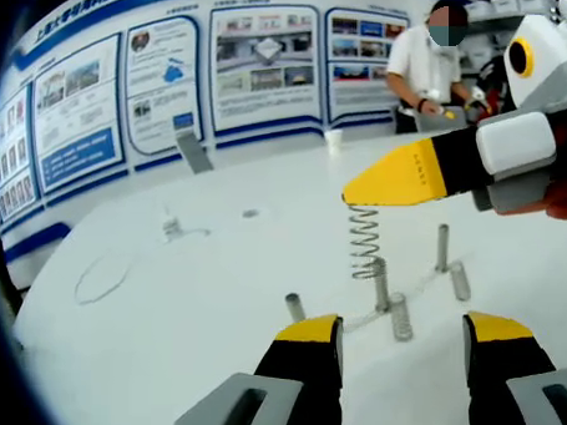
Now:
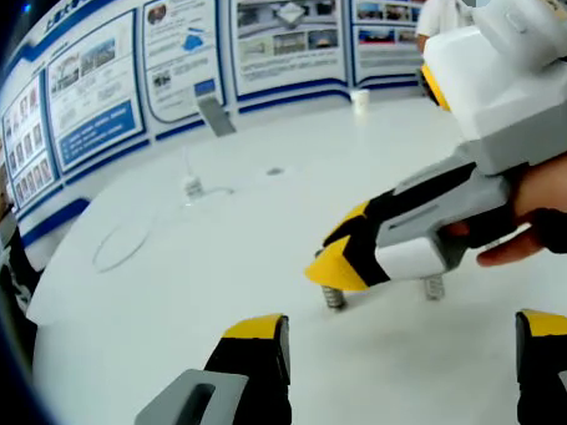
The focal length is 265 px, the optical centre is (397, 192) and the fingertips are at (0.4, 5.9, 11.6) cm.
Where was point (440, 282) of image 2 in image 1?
[408, 324]
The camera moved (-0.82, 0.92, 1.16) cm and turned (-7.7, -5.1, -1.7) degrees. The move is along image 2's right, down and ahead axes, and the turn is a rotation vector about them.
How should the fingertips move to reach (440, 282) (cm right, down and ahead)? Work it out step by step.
Same point in image 1: (408, 324)
Lens distortion: too large to triangulate
Depth by eye ≈ 21.7 cm
Right of the camera ≈ 3.7 cm
Down from the camera ≈ 7.8 cm
From the fingertips = (right, down, depth) − fingertips = (3.7, 7.8, 21.7) − (0.4, 5.9, 11.6) = (3.3, 1.9, 10.1) cm
Is that point where the fingertips would close? no
